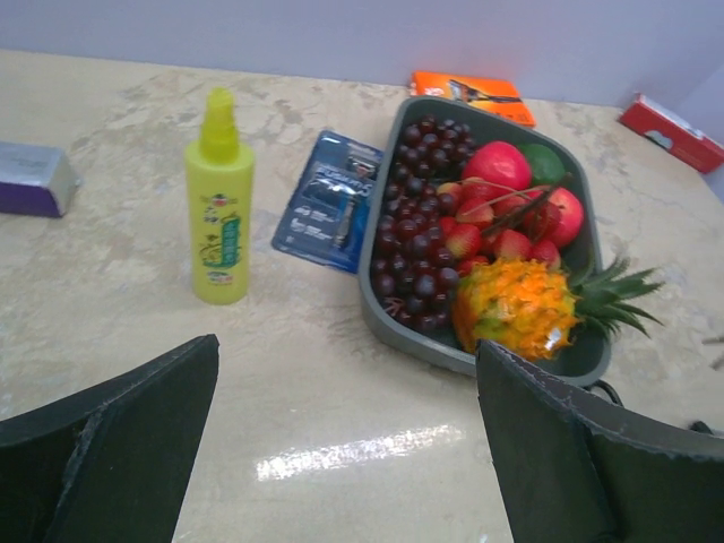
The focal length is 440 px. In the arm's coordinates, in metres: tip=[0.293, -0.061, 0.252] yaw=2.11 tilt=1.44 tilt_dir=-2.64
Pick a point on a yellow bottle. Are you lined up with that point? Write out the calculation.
Yellow bottle: pixel (220, 161)
Spot straight below the gripper: (282, 474)
Offset right in the picture ≈ -0.068 m
Offset up in the picture ≈ 0.147 m
Picture right, in the arm's axes = (cos(yaw), sin(yaw)) = (cos(2.11), sin(2.11)) = (-0.513, 0.858)
Picture up, in the arm's axes = (-sin(yaw), cos(yaw)) = (-0.858, -0.513)
Move = offset right * picture right + offset up * picture up = -0.068 * (-0.513, 0.858) + 0.147 * (-0.858, -0.513) = (-0.091, -0.134) m
Target = tip + move = (0.293, -0.061) + (-0.091, -0.134) = (0.202, -0.195) m
Length of the move = sqrt((-0.091)^2 + (-0.134)^2) = 0.162 m
Lined up (within 0.02 m)? 0.162 >= 0.02, so no
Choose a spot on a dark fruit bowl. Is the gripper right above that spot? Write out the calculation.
Dark fruit bowl: pixel (579, 364)
Spot straight below the gripper: (282, 474)
Offset right in the picture ≈ 0.273 m
Offset up in the picture ≈ 0.102 m
Picture right, in the arm's axes = (cos(yaw), sin(yaw)) = (cos(2.11), sin(2.11)) = (-0.513, 0.858)
Picture up, in the arm's axes = (-sin(yaw), cos(yaw)) = (-0.858, -0.513)
Move = offset right * picture right + offset up * picture up = 0.273 * (-0.513, 0.858) + 0.102 * (-0.858, -0.513) = (-0.228, 0.182) m
Target = tip + move = (0.293, -0.061) + (-0.228, 0.182) = (0.065, 0.121) m
Length of the move = sqrt((-0.228)^2 + 0.182^2) = 0.292 m
Lined up (within 0.02 m)? 0.292 >= 0.02, so no
